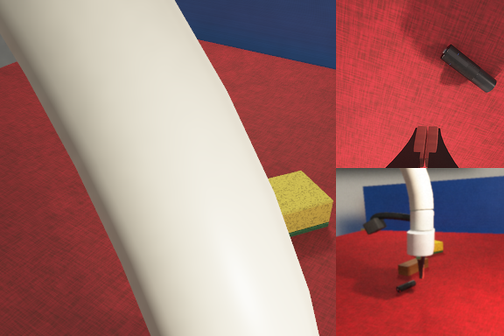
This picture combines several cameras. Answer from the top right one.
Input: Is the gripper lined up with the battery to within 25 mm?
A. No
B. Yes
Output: A. No
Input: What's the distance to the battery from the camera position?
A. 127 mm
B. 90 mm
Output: A. 127 mm
